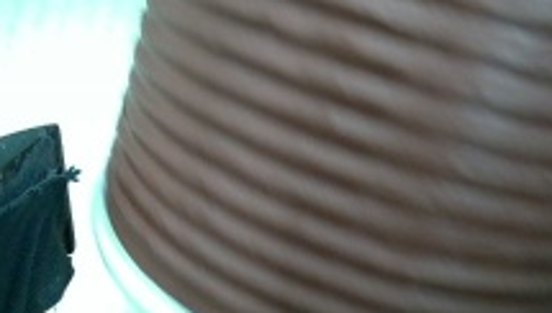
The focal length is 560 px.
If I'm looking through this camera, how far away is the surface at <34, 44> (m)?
It's about 0.165 meters away.

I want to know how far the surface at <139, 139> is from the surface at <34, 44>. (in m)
0.116 meters

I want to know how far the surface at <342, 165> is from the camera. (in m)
Maybe 0.052 meters.

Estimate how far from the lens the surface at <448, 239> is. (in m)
Depth: 0.057 meters.

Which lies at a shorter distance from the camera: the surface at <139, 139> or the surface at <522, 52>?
Looks like the surface at <522, 52>.

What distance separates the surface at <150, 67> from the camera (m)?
That's 0.060 meters.

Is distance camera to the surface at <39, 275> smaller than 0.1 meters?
Yes

